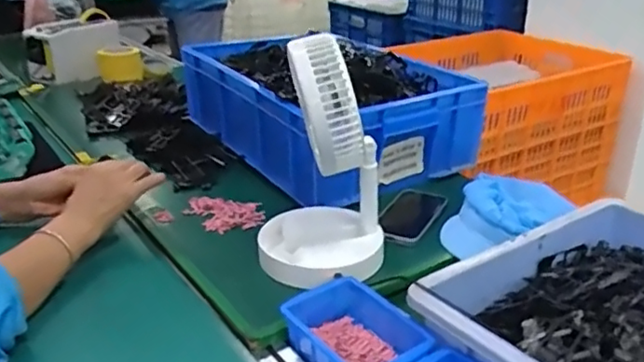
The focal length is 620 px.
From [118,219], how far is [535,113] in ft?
2.956

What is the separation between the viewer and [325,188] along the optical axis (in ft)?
2.830

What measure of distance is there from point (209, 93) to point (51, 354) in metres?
0.535

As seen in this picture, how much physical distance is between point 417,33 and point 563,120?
0.664 m

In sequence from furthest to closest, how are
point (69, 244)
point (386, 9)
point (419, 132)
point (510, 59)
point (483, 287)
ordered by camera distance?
point (386, 9) → point (510, 59) → point (419, 132) → point (69, 244) → point (483, 287)

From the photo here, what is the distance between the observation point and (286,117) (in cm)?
84.9

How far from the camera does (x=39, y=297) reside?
0.762m

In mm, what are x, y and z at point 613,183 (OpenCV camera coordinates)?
(729, 6, 1540)

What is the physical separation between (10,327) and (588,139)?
4.196ft

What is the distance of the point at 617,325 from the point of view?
0.581 meters

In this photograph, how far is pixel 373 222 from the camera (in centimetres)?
78.6

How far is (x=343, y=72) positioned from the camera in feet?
2.047

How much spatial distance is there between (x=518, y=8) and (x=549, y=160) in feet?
1.488

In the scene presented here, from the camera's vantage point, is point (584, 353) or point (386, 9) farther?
point (386, 9)

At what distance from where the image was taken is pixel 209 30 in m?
2.317

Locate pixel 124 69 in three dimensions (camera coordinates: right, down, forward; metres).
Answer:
(-0.478, -0.270, 1.509)

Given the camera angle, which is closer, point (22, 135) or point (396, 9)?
point (22, 135)

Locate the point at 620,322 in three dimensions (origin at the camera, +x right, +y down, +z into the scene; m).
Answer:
(0.281, 0.133, 0.582)

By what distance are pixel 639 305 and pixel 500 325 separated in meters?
0.133

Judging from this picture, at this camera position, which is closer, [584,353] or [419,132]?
[584,353]

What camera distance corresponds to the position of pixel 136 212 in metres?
0.857

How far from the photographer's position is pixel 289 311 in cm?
65.0

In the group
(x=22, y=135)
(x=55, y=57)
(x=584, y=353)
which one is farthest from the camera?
(x=55, y=57)
